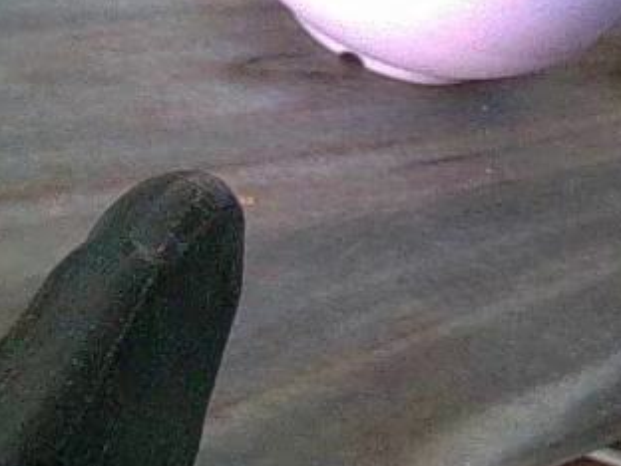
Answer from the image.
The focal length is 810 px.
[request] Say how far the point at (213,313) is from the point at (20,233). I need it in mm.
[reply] About 72 millimetres, straight-line.
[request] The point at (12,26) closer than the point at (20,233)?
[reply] No.
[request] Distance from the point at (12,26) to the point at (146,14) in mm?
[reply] They're about 35 millimetres apart.
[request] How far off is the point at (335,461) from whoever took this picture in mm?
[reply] About 133 millimetres.
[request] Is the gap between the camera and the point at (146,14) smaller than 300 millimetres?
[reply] Yes.
